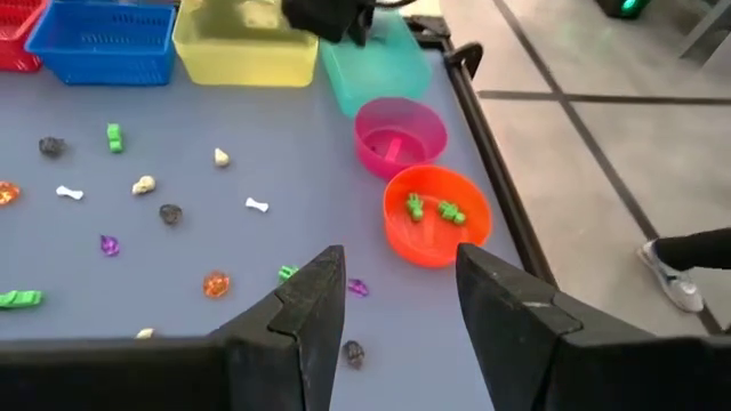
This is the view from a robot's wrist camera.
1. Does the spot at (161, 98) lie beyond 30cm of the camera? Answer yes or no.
Yes.
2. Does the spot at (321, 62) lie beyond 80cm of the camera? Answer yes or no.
No.
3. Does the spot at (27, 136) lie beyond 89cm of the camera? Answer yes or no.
No.
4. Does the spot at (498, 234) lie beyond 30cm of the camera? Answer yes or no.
Yes.
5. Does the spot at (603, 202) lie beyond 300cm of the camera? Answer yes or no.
No.
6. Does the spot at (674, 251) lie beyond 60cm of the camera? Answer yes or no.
Yes.
